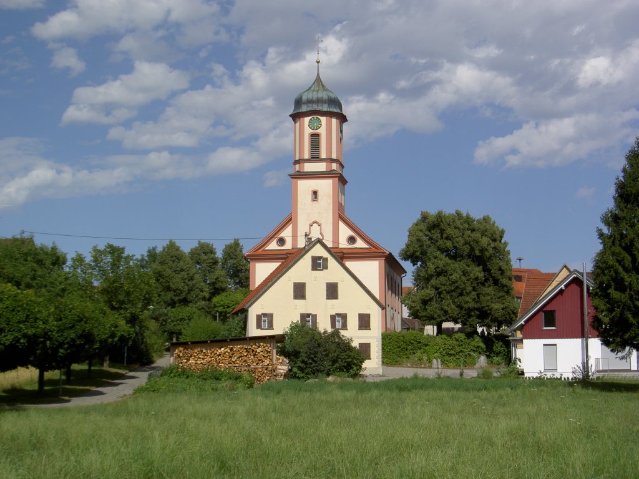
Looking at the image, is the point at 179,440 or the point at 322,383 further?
the point at 322,383

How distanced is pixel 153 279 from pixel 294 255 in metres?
9.01

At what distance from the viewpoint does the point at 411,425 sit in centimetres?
1523

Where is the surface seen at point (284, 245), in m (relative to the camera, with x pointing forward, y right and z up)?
(60.06, -2.81, -0.48)

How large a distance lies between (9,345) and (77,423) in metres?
12.0

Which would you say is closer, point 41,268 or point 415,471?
point 415,471

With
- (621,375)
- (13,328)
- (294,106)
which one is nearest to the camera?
(13,328)

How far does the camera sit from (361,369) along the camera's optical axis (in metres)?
36.9

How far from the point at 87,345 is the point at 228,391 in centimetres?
816

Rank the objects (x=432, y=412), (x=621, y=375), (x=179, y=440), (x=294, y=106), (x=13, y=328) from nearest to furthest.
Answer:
1. (x=179, y=440)
2. (x=432, y=412)
3. (x=13, y=328)
4. (x=621, y=375)
5. (x=294, y=106)

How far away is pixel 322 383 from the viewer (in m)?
29.6

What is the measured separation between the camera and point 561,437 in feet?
44.6

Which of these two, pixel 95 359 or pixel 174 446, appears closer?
pixel 174 446

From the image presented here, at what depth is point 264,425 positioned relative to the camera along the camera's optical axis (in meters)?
15.3

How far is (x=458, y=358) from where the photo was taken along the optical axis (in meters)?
53.6

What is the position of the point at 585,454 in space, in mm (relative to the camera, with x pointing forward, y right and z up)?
(11578, 4156, -3374)

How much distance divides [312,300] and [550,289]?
1570 cm

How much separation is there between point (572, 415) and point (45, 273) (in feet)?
107

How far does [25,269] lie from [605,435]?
34.0 meters

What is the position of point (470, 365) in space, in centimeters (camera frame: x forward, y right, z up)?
(5334, 1091, -911)

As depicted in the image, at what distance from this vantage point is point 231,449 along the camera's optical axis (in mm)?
11789

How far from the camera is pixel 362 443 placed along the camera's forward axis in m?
12.5

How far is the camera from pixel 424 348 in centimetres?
5375
